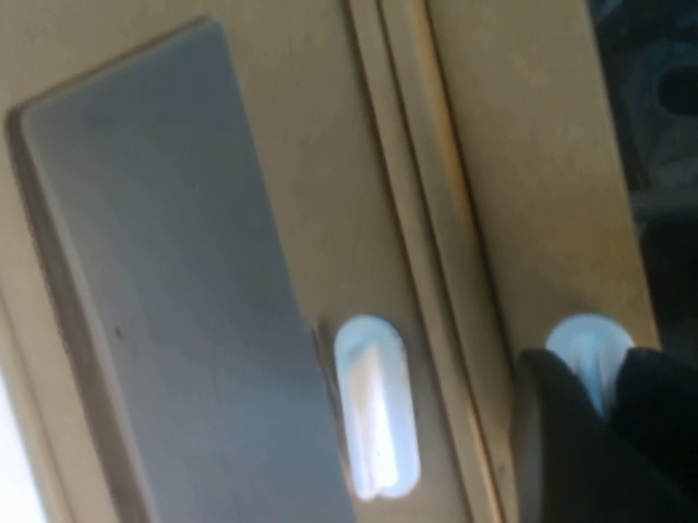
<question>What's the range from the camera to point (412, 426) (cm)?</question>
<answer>13.0cm</answer>
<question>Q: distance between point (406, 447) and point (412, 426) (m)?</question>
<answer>0.004m</answer>
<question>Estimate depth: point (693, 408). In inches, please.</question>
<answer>3.6in</answer>
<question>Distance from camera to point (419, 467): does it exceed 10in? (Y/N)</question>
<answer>N</answer>
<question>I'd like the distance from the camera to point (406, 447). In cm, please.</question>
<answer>13.1cm</answer>
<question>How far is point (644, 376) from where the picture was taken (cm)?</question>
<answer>10.4cm</answer>
